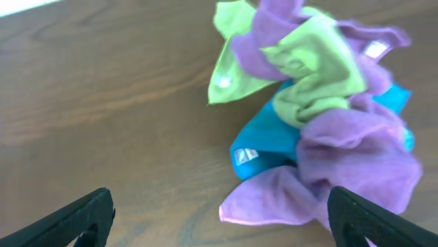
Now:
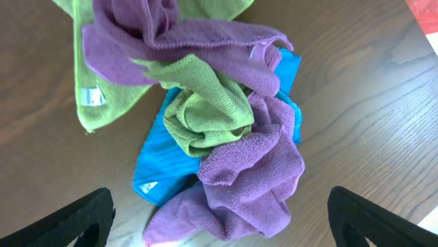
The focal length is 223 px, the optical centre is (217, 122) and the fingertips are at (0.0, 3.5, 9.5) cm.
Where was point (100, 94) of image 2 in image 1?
[228, 80]
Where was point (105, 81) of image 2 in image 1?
[236, 69]
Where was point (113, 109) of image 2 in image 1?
[233, 92]
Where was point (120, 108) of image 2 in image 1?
[238, 94]
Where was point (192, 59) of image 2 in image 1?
[322, 18]
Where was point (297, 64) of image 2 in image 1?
[406, 95]
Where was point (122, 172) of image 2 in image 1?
[222, 143]
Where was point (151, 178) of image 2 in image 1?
[250, 146]
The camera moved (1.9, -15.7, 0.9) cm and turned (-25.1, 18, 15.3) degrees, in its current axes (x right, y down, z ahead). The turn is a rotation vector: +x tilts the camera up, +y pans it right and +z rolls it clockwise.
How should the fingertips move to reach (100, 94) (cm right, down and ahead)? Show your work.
Same point in image 1: (228, 80)
Lens distortion: small
Without the rotation = (228, 80) rotated by (25.1, -18, -15.3) degrees = (120, -35)
Shift in y = -35 - 94 = -129 px
Pixels from centre = -35 - 122 = -157 px
Depth = (focal length * move down - pixels from centre * move ahead) / shift = (223 * (-15.7) - (-157) * 0.9) / (-129) = (-3501.1 - (-141.3)) / (-129) = -3359.8 / (-129) = 26.0 cm
Right of the camera = (x - centre x) * depth / focal length = (100 - 217) * 26.0 / 223 = -13.6 cm
Down from the camera = (y - centre y) * depth / focal length = (94 - 122) * 26.0 / 223 = -3.3 cm
From the fingertips = (right, down, depth) - fingertips = (-13.6, -3.3, 26.0) - (0.0, 3.5, 9.5) = (-13.6, -6.8, 16.5) cm
Between the fingers? no
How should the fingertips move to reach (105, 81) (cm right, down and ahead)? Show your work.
Same point in image 1: (236, 69)
Lens distortion: small
Without the rotation = (236, 69) rotated by (25.1, -18, -15.3) degrees = (125, -53)
Shift in y = -53 - 81 = -134 px
Pixels from centre = -53 - 122 = -175 px
Depth = (focal length * move down - pixels from centre * move ahead) / shift = (223 * (-15.7) - (-175) * 0.9) / (-134) = (-3501.1 - (-157.5)) / (-134) = -3343.6 / (-134) = 25.0 cm
Right of the camera = (x - centre x) * depth / focal length = (105 - 217) * 25.0 / 223 = -12.6 cm
Down from the camera = (y - centre y) * depth / focal length = (81 - 122) * 25.0 / 223 = -4.6 cm
From the fingertips = (right, down, depth) - fingertips = (-12.6, -4.6, 25.0) - (0.0, 3.5, 9.5) = (-12.6, -8.1, 15.5) cm
Between the fingers? no
